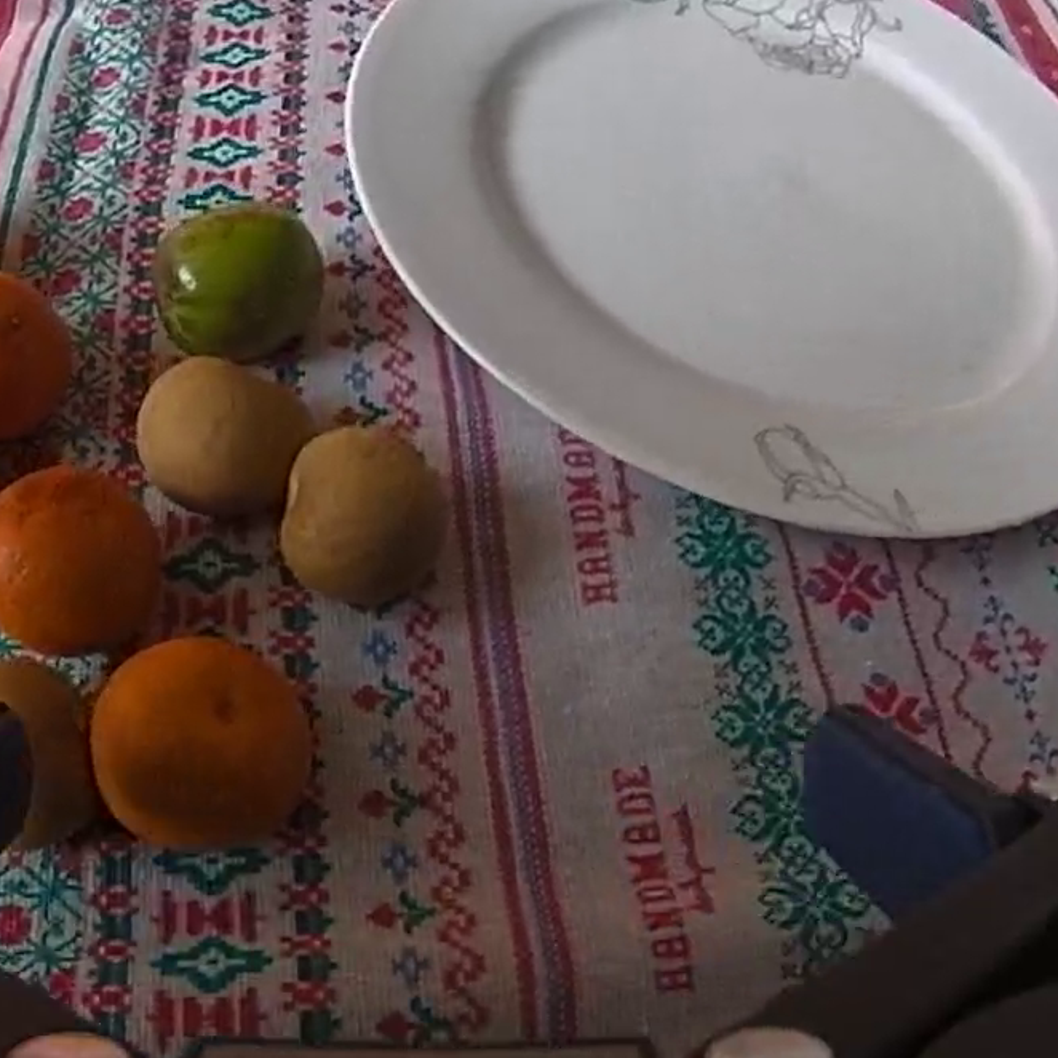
### To make the orange seen at column 197, row 734 bump the kiwi seen at column 366, row 510 by a sideways shove, should the shove go leftward or rightward, as the camera sees it?
rightward

### Rejecting the object shown lower in the frame, which of the kiwi seen at column 366, row 510 or the orange seen at column 197, row 734 would be chosen?
the kiwi

### Pushed sideways the short way to the frame's border, which border does the white plate seen at column 721, row 194 hit, left or right?
right

### If this photo were flipped left to right, which half would the orange seen at column 197, row 734 appear in, right or left?
right

